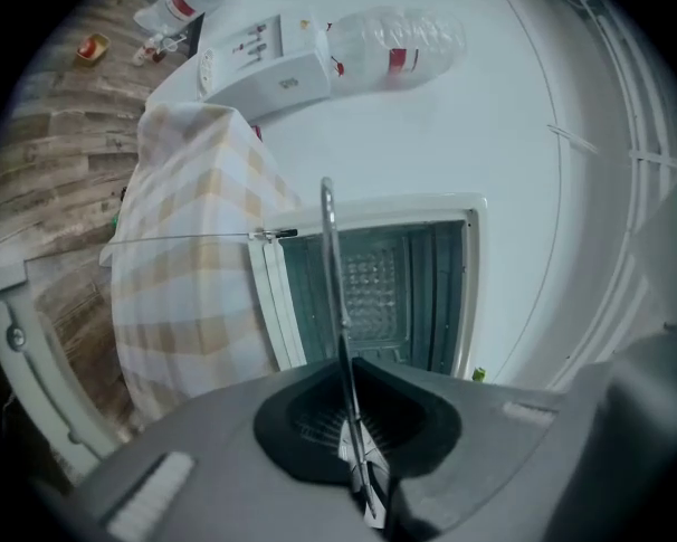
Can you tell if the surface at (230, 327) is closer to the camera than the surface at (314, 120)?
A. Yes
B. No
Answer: A
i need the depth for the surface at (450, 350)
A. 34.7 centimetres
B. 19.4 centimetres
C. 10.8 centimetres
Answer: B
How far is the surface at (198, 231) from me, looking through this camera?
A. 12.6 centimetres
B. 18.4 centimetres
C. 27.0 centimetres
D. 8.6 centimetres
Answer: A
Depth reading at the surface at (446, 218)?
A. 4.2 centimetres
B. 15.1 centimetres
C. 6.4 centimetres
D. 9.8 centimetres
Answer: B
